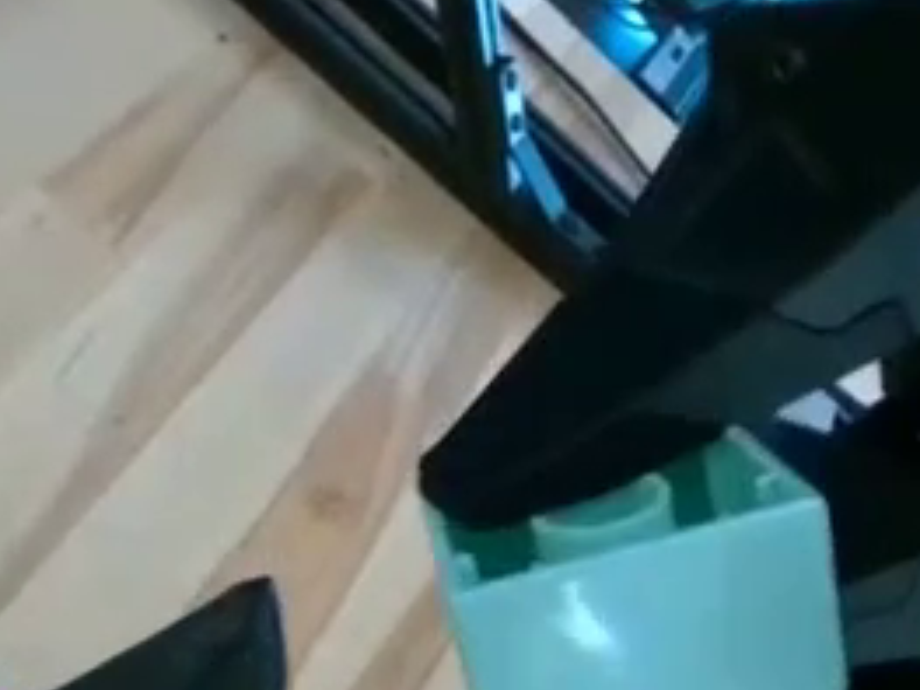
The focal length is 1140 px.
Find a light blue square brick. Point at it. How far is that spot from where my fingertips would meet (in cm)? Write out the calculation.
Where the fingertips would meet: pixel (652, 647), depth ≈ 10.9 cm
Light blue square brick: pixel (641, 611), depth ≈ 9.4 cm
Ahead = object depth - fingertip depth = 9.4 - 10.9 = -1.5 cm
Right of the fingertips ≈ -0.2 cm
Down from the fingertips ≈ -0.5 cm
Total distance = √(ahead² + right² + down²) = √((-1.5)² + (-0.2)² + (-0.5)²) = 1.6 cm
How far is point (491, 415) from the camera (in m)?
0.114
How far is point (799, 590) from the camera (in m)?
0.097
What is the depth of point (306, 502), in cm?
41.8
